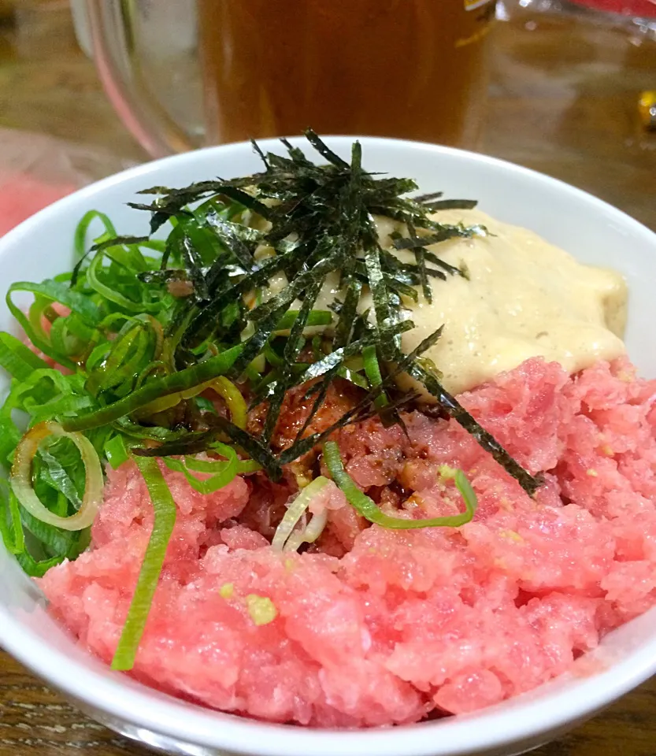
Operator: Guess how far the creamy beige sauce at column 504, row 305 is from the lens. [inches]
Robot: about 8.5 inches
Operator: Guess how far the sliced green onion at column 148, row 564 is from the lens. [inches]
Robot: about 6.6 inches
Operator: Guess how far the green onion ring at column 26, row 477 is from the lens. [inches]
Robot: about 7.4 inches
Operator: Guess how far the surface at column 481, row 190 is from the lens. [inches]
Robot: about 10.0 inches
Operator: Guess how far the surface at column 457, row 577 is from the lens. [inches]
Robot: about 6.6 inches
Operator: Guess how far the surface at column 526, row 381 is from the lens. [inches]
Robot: about 7.6 inches
